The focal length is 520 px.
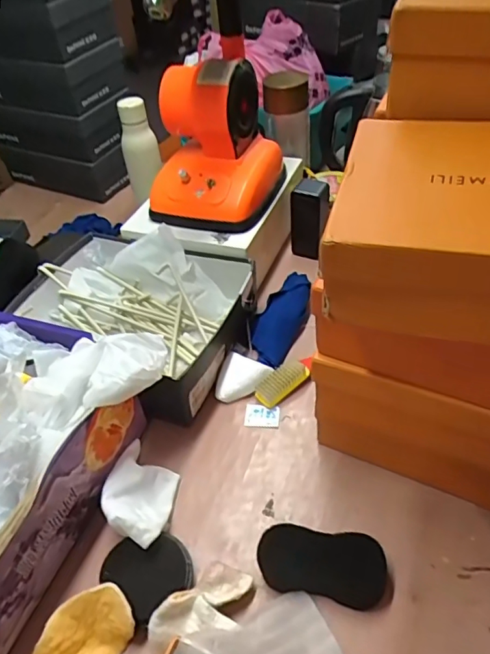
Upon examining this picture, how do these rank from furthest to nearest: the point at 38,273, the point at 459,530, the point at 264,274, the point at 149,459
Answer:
the point at 264,274 → the point at 38,273 → the point at 149,459 → the point at 459,530

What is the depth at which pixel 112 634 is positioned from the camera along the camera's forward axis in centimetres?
50.2

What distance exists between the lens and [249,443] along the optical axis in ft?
2.164

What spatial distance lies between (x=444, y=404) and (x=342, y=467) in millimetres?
200

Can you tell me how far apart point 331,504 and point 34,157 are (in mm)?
940

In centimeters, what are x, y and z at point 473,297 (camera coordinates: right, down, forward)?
(15.5, -2.0, 35.3)

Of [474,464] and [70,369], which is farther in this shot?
[70,369]

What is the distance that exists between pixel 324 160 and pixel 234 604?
791mm

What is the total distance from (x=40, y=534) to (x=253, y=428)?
0.280 metres

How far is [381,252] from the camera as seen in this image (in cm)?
35.3

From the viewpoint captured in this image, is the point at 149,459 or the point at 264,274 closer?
the point at 149,459

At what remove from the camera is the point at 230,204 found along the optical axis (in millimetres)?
784

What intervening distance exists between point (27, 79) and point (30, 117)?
0.082m

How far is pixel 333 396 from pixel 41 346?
351mm

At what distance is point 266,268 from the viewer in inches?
37.10

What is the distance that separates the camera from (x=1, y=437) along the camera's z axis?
50.9cm

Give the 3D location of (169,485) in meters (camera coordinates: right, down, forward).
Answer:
(-0.090, 0.189, 0.617)

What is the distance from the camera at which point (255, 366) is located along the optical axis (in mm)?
712

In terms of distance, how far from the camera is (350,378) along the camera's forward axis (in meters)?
0.516

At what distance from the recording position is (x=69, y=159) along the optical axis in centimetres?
106.3

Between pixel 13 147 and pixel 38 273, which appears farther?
pixel 13 147

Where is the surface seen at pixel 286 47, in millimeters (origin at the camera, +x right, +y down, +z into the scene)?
(81, -549, 1019)

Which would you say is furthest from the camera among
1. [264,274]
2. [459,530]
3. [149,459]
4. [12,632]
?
[264,274]
